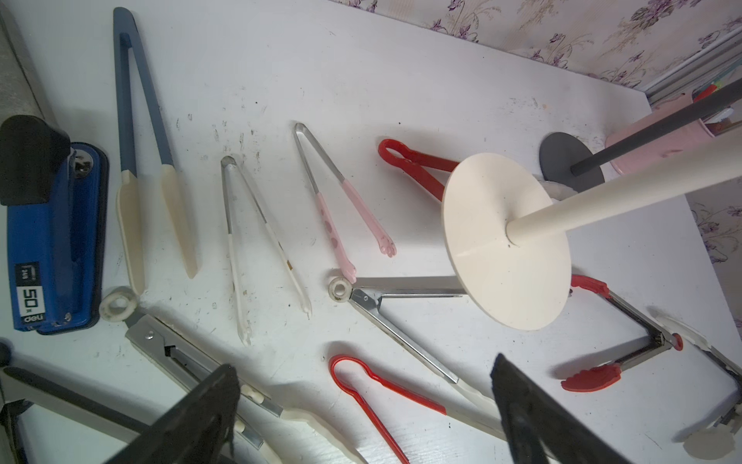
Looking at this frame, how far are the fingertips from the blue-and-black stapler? Approx. 251 millimetres.
